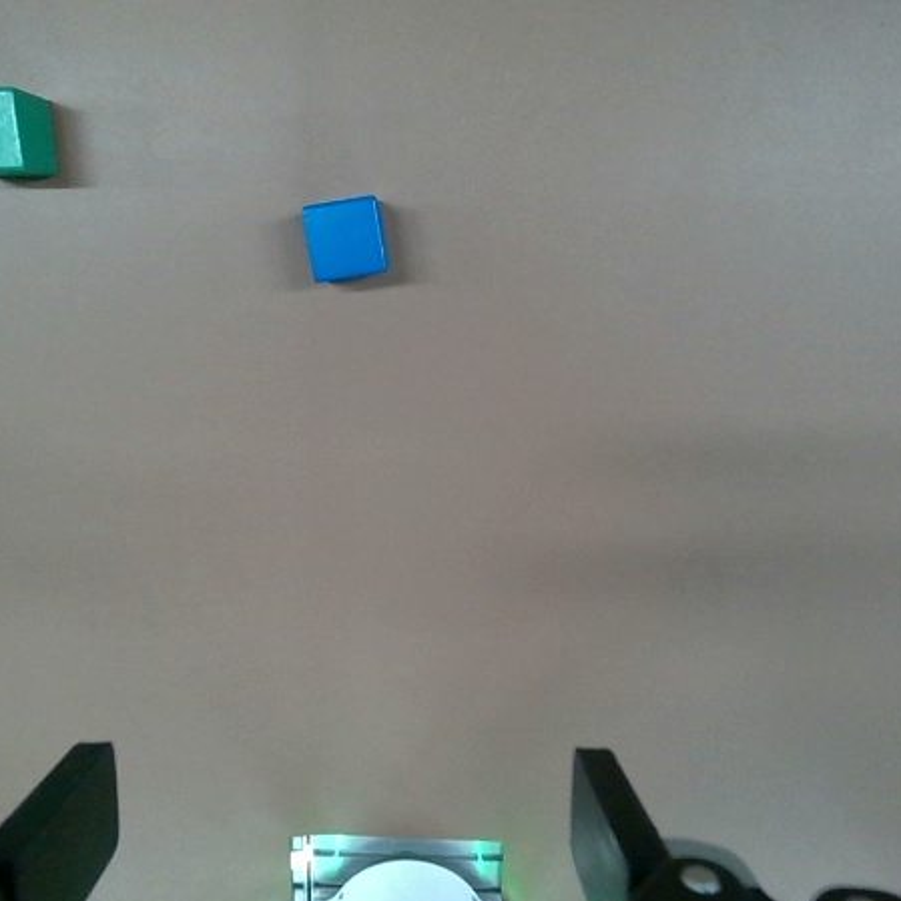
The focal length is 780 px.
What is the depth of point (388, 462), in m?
0.606
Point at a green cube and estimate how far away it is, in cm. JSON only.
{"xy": [1, 135], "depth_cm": 49.2}
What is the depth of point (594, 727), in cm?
67.5
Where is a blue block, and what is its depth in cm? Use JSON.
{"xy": [344, 229], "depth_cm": 50.1}
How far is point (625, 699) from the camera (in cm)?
66.6
